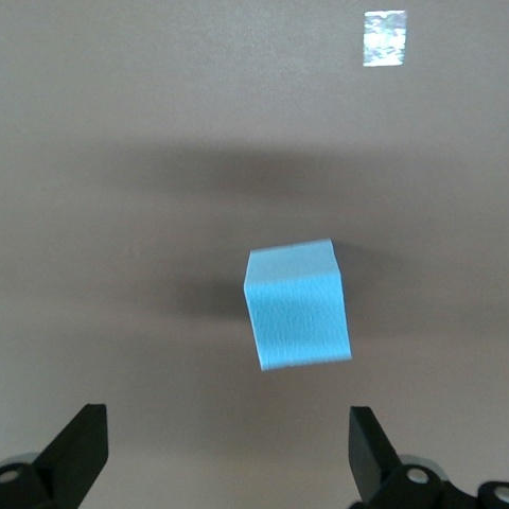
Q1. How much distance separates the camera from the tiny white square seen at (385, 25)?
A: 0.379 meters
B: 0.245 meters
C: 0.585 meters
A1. B

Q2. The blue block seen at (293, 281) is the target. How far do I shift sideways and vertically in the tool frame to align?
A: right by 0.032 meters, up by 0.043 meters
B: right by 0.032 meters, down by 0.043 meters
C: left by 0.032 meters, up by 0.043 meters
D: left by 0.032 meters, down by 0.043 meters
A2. A

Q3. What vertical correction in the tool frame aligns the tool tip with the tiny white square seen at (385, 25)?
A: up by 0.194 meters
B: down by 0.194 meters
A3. A

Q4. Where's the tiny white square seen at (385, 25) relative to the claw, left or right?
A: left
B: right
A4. B

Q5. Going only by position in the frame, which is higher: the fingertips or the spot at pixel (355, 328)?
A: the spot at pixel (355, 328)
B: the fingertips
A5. A

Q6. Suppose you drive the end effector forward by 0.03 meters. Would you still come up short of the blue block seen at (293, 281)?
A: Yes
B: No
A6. A

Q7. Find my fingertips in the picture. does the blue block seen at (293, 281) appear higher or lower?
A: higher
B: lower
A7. A

